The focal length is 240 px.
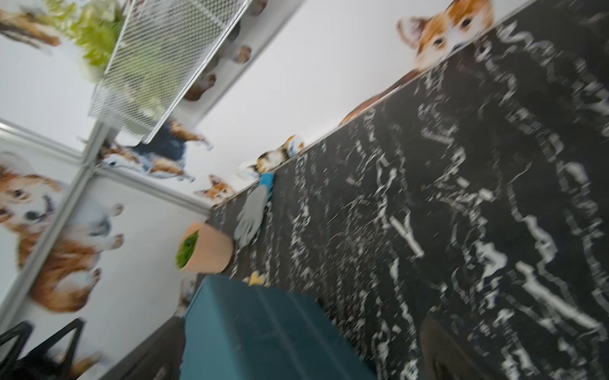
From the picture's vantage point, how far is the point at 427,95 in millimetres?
462

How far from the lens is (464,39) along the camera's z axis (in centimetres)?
46.5

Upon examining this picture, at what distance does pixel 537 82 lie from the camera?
0.341m

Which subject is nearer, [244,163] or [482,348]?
[482,348]

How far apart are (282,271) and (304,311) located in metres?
0.178

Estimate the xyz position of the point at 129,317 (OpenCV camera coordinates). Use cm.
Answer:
(-52.6, 35.6, 71.0)

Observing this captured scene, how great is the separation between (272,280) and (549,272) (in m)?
0.478

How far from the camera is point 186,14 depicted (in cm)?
32.8

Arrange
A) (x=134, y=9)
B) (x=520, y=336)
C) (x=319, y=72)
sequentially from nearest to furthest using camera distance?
(x=520, y=336)
(x=134, y=9)
(x=319, y=72)

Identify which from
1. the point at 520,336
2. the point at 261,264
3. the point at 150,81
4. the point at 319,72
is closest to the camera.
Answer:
the point at 520,336

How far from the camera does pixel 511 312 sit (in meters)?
0.271

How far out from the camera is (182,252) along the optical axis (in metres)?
0.700

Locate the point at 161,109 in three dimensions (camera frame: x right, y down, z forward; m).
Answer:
(-0.273, -0.143, 0.454)

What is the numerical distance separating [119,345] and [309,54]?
0.883 meters

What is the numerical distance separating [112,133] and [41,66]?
0.635ft

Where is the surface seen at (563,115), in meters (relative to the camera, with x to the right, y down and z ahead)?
(0.332, -0.089, 0.307)

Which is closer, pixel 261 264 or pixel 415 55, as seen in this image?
pixel 415 55

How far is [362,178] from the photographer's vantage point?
497mm

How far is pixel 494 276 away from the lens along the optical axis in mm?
293

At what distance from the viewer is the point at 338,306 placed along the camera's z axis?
422mm

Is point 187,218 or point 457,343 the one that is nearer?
point 457,343

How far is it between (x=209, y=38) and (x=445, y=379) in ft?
1.399

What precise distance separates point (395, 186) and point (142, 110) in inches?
19.44
